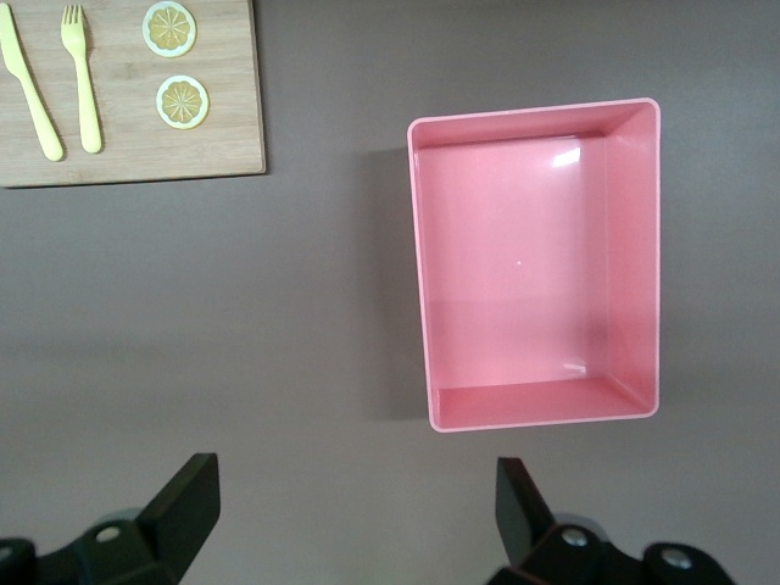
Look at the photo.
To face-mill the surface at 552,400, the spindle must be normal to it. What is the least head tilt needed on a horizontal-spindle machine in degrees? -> 2 deg.
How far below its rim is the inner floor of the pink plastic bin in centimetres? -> 9.8 cm.
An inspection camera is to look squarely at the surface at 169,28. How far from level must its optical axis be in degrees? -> 89 deg.
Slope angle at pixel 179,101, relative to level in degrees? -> 1 deg.
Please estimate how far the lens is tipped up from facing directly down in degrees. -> 9 deg.
